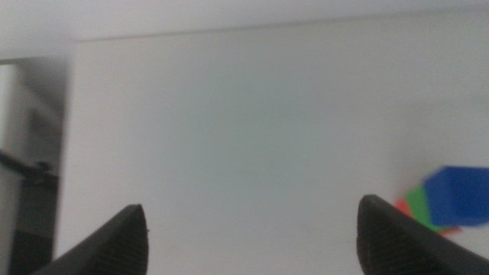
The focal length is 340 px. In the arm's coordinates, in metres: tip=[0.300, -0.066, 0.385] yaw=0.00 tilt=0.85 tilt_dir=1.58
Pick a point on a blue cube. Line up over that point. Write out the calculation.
Blue cube: at (461, 195)
Where the gripper would land: below the image
Error right in the image ≈ 0.191 m
Error up in the image ≈ 0.063 m
Image right, in the arm's axes = (cos(yaw), sin(yaw)) = (cos(0.00), sin(0.00)) = (1.000, 0.000)
Image up, in the arm's axes = (-sin(yaw), cos(yaw)) = (0.000, 1.000)
Move = error right * image right + error up * image up = 0.191 * (1.000, 0.000) + 0.063 * (0.000, 1.000) = (0.191, 0.063) m
Target = tip + move = (0.300, -0.066) + (0.191, 0.063) = (0.491, -0.003) m
Distance to move = sqrt(0.191^2 + 0.063^2) = 0.201 m
Lined up to begin with (within 0.02 m)? 0.201 >= 0.02, so no
